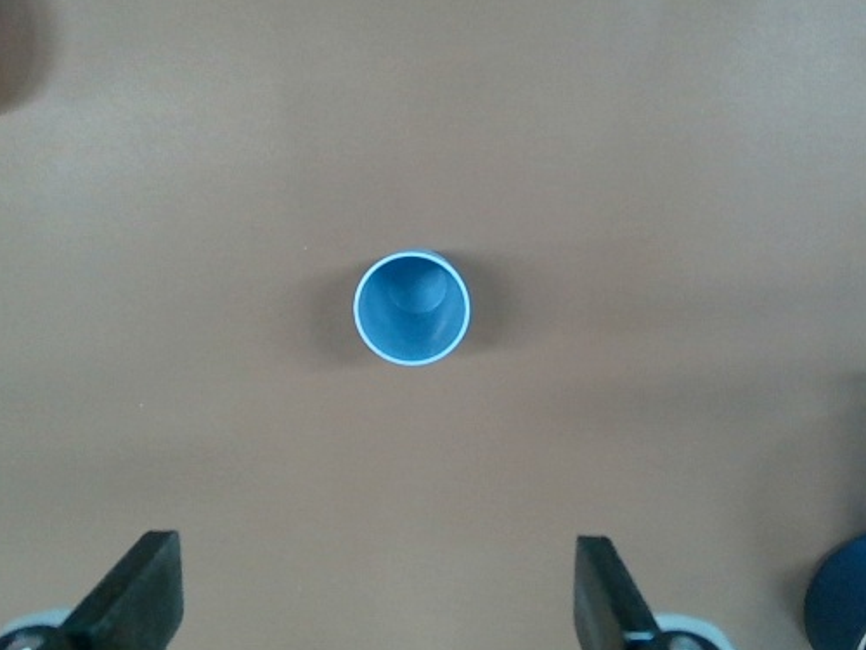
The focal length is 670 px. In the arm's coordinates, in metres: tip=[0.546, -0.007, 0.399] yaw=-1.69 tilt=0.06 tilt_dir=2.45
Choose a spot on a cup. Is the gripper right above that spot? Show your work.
Cup: at (411, 297)
Spot straight below the gripper: (426, 300)
Error right in the picture ≈ -0.012 m
Error up in the picture ≈ 0.004 m
Picture right, in the arm's axes = (cos(yaw), sin(yaw)) = (cos(-1.69), sin(-1.69)) = (-0.119, -0.993)
Picture up, in the arm's axes = (-sin(yaw), cos(yaw)) = (0.993, -0.119)
Move = error right * picture right + error up * picture up = -0.012 * (-0.119, -0.993) + 0.004 * (0.993, -0.119) = (0.005, 0.011) m
New position = tip + move = (0.546, -0.007) + (0.005, 0.011) = (0.551, 0.004) m
Distance to move = sqrt(0.005^2 + 0.011^2) = 0.012 m
Lined up (within 0.02 m)? 0.012 < 0.02, so yes
